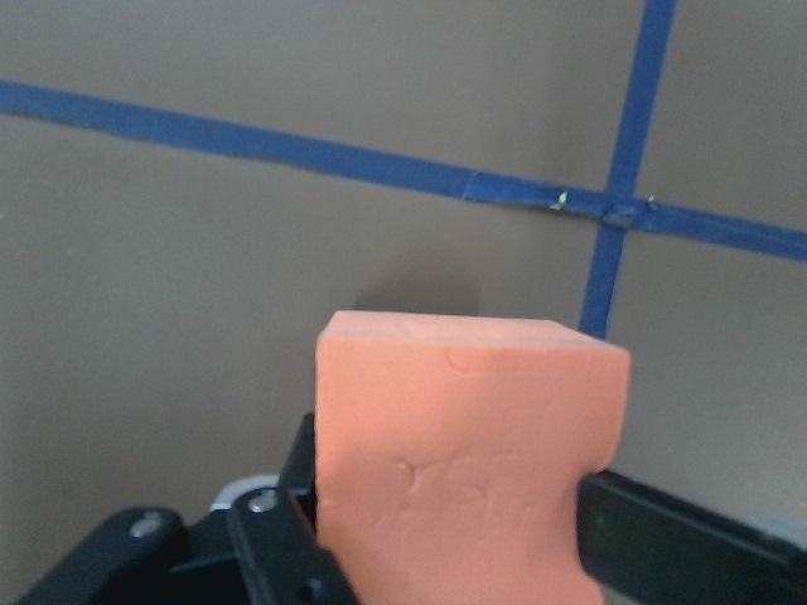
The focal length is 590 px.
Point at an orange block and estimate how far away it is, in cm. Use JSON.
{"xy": [463, 427], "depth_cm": 12.2}
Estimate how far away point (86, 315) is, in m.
0.17
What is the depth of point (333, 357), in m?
0.12
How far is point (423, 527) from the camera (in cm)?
12.3
